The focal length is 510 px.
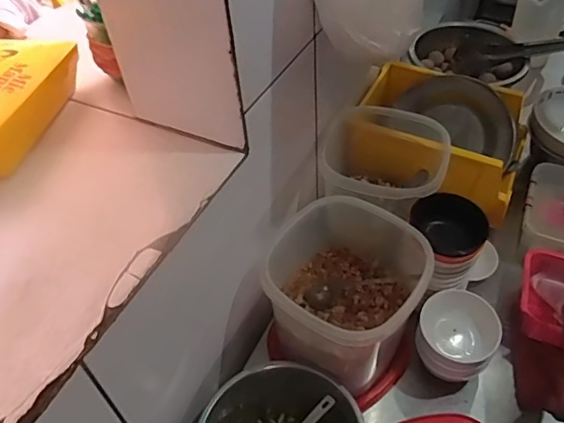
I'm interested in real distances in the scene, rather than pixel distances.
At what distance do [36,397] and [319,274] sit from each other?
1.161 ft

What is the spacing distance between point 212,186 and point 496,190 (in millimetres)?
472

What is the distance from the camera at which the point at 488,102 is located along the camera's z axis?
0.80 meters

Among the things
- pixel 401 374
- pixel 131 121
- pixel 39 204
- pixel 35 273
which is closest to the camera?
pixel 35 273

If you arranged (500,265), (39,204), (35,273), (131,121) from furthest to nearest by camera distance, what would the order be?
(500,265), (131,121), (39,204), (35,273)

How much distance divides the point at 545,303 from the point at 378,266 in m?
0.25

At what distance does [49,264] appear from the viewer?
43.2cm

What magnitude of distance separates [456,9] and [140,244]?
1.92 metres

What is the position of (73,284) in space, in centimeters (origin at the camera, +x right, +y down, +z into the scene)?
(-16.1, 5.7, 41.7)

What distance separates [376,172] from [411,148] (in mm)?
75

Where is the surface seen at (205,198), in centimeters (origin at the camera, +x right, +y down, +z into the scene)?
(-6.8, -1.2, 46.9)

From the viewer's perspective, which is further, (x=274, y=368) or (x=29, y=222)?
(x=274, y=368)

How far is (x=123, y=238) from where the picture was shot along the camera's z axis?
446 millimetres

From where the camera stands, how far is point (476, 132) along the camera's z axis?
828mm

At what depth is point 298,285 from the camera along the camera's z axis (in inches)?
24.56

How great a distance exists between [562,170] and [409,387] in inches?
16.74

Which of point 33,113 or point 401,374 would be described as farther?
point 401,374

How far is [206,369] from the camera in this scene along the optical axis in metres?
0.61

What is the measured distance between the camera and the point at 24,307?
0.41 m

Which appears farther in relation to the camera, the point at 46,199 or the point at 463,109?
the point at 463,109

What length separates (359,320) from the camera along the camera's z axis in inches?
22.85

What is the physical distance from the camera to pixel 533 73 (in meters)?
1.11

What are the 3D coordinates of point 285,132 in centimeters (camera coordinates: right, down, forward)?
(0.6, -10.2, 66.0)
